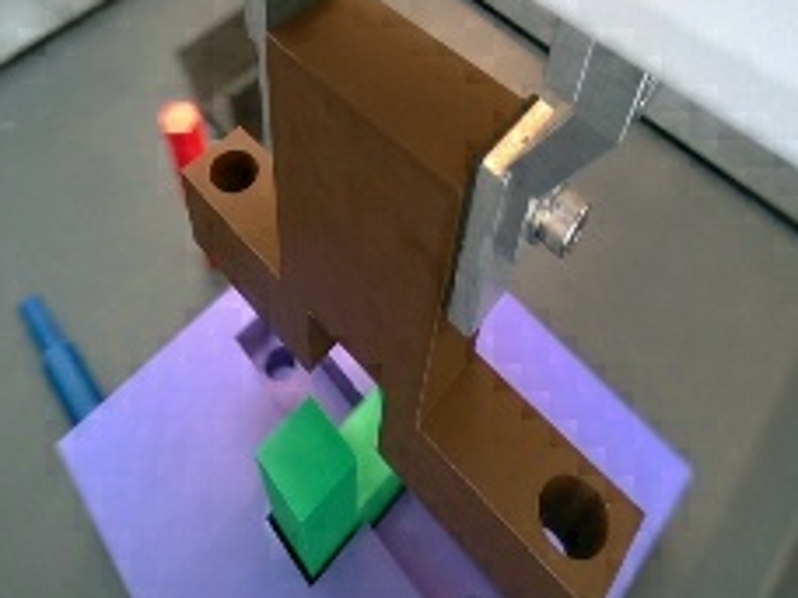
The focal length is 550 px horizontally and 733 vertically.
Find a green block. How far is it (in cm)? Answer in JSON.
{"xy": [309, 470], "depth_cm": 21.7}
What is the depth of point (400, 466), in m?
0.197
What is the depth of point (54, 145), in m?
0.465
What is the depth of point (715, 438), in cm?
33.2
